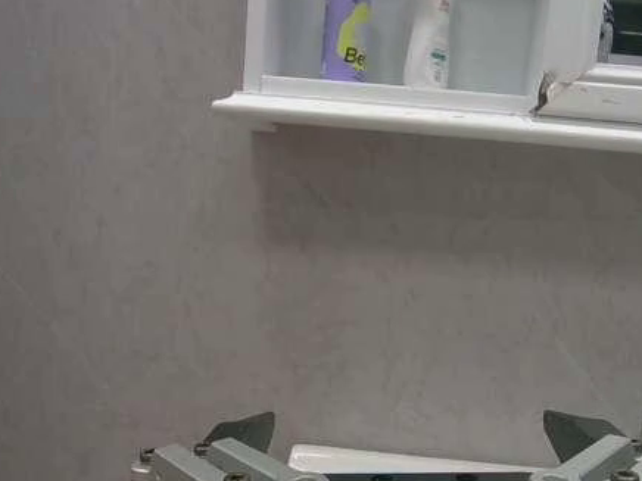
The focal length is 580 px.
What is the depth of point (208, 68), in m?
0.65
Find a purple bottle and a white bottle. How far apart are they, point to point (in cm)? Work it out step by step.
Purple bottle: pixel (346, 19), depth ≈ 58.1 cm
White bottle: pixel (430, 13), depth ≈ 56.9 cm
Difference across the image ≈ 8.3 cm
Depth difference = 58.1 - 56.9 = 1.2 cm
Straight-line distance = √(difference across the image² + depth difference²) = √(8.3² + 1.2²) = 8.4 cm
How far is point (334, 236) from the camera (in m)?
0.67
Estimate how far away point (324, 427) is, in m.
0.70
